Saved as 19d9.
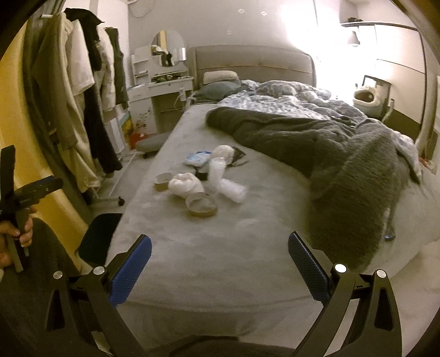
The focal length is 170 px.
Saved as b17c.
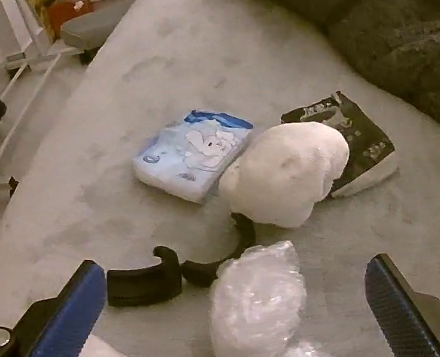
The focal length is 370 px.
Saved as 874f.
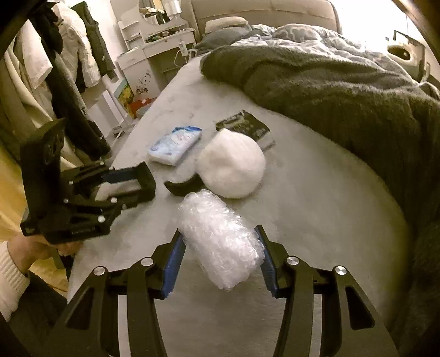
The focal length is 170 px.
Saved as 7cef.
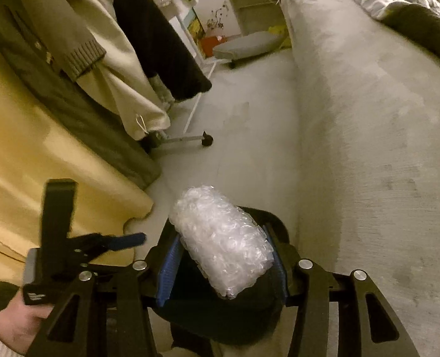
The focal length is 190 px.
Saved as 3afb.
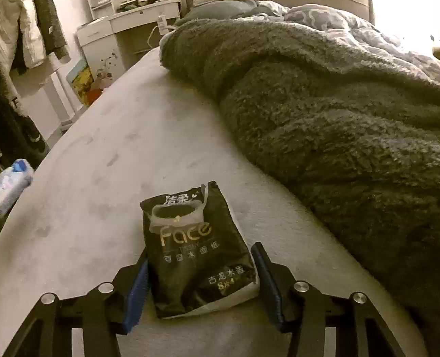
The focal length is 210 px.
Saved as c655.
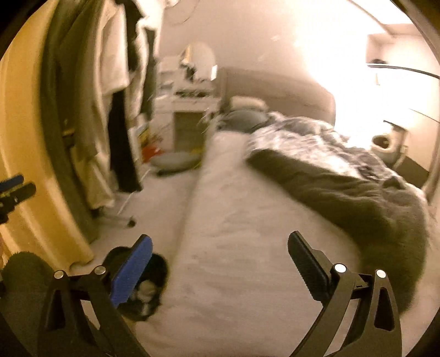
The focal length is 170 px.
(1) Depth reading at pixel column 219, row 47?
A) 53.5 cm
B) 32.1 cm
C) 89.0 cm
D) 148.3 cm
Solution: D
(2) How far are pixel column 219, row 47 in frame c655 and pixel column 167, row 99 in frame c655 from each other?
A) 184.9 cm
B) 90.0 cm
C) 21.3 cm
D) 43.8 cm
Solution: B
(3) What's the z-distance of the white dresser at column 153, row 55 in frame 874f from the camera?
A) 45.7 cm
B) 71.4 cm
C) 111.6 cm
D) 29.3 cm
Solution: C
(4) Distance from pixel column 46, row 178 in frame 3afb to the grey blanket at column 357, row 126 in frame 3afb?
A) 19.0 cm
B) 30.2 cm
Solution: B
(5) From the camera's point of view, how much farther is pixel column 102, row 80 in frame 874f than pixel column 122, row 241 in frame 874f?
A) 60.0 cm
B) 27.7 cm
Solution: A
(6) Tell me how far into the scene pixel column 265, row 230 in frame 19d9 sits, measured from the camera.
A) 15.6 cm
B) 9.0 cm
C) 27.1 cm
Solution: C
